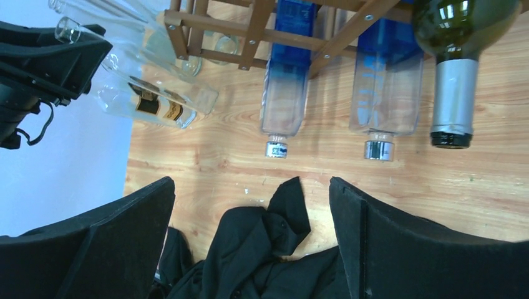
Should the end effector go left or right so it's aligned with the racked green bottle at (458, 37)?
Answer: Right.
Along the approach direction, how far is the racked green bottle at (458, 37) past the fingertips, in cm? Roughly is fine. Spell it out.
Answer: Twelve centimetres.
